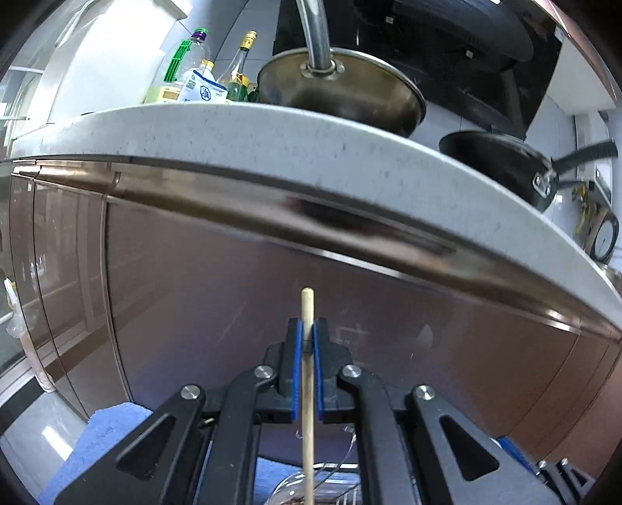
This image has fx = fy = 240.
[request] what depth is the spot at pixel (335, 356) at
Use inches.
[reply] 3.5
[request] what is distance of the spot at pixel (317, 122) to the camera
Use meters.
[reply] 0.118
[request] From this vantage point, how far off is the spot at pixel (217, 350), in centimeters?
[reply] 17.5
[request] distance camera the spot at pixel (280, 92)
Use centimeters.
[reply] 31.3
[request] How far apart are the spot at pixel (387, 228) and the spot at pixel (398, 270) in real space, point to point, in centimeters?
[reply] 2.8
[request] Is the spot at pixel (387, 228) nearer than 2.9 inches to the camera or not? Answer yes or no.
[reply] No.
